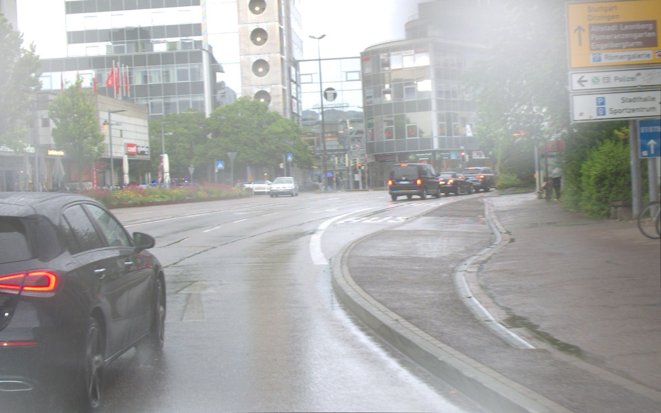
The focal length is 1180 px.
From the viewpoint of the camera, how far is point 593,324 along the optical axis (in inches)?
414

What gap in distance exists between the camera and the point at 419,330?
10342 millimetres

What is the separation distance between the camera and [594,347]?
30.3 feet

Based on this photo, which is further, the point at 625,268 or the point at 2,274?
the point at 625,268

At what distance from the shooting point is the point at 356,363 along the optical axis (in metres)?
9.35

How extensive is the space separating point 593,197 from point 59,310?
27.3 meters

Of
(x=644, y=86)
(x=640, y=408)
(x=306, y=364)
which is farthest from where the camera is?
(x=644, y=86)

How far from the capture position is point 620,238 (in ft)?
71.5

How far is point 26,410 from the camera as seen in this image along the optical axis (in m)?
6.37

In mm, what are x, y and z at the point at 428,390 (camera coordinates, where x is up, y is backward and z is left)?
(-1318, -8319, -706)

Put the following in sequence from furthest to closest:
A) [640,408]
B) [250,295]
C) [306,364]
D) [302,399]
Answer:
1. [250,295]
2. [306,364]
3. [302,399]
4. [640,408]

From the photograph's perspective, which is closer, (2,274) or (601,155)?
(2,274)

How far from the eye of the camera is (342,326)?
11719mm

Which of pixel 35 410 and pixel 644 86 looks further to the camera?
pixel 644 86

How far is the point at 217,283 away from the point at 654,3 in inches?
604

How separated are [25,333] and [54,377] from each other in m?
0.29

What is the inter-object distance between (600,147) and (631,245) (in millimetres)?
16113

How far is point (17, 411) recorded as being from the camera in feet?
20.8

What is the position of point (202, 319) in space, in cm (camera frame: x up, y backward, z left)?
(-124, -1258, 134)

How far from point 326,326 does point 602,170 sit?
21795mm

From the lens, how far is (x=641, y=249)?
1848cm

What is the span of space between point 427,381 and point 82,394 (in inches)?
116

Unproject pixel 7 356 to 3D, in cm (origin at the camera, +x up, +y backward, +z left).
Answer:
(-84, -642, 175)
